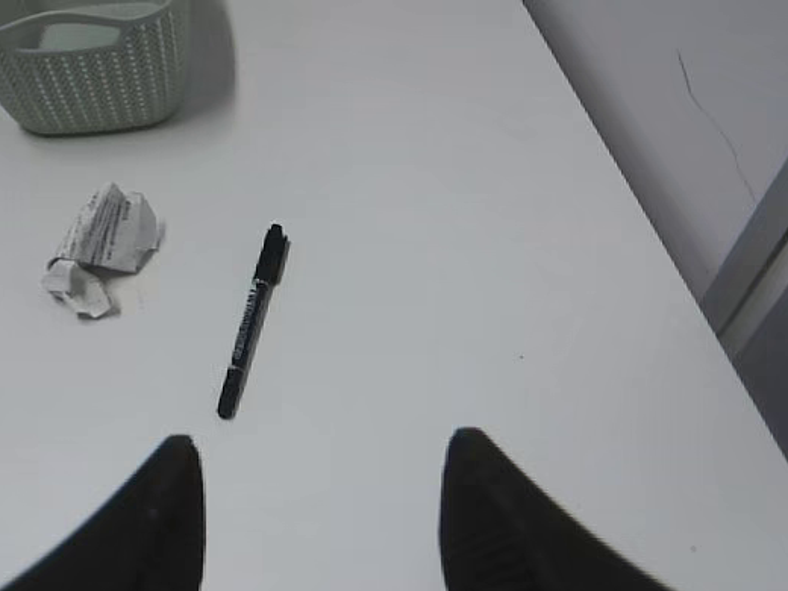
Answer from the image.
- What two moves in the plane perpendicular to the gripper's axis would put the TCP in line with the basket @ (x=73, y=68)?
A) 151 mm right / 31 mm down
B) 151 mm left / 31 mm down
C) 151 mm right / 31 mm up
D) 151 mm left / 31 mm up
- D)
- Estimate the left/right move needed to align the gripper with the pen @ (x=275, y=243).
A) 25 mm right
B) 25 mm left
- B)
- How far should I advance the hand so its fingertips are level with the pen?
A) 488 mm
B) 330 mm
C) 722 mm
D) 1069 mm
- B)
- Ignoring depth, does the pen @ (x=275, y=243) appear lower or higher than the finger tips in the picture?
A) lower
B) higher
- B)
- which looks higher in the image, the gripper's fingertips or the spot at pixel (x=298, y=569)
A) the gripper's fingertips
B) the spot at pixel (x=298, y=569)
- A)
